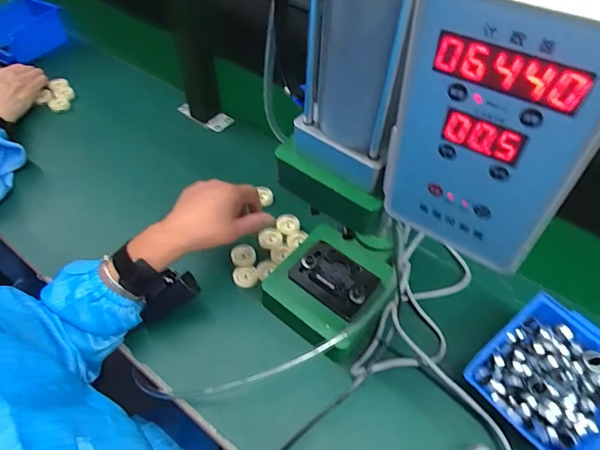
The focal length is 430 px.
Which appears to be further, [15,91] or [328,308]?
[15,91]

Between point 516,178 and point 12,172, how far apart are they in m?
0.690

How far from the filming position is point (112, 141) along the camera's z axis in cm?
71.2

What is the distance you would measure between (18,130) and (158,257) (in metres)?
0.412

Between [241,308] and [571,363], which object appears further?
[241,308]

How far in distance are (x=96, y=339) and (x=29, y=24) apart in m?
0.674

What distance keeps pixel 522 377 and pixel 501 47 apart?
0.383 m

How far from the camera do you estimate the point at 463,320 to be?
1.729 ft

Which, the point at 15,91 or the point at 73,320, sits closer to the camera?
the point at 73,320

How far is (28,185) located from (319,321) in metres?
0.501

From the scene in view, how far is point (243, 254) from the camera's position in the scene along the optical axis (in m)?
0.565

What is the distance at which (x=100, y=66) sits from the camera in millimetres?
818

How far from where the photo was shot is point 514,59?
18.1 centimetres

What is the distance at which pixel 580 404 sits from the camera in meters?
0.430

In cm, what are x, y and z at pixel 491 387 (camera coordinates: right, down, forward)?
(20.0, 17.0, 45.2)

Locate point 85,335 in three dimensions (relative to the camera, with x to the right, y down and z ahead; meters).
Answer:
(-0.231, 0.119, 0.454)

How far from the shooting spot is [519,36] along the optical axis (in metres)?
0.172

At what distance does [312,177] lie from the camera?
31.7 centimetres

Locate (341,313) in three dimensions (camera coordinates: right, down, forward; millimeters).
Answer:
(47, 101, 491)

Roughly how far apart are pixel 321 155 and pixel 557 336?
352 mm

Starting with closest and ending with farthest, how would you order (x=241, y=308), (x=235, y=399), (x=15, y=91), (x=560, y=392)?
1. (x=560, y=392)
2. (x=235, y=399)
3. (x=241, y=308)
4. (x=15, y=91)

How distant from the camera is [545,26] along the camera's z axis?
16.3 centimetres

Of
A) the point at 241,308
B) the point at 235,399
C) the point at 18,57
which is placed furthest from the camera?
the point at 18,57
